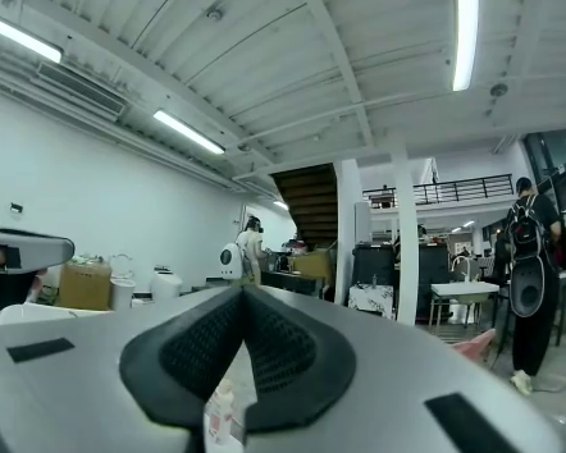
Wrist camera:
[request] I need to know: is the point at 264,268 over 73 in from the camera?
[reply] yes
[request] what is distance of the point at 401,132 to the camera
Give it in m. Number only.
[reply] 2.474
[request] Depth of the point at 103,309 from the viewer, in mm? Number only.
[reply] 1762
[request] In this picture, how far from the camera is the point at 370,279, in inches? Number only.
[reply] 105.5
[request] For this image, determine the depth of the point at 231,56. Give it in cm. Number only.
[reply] 139.0
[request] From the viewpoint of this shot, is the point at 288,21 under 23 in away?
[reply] no
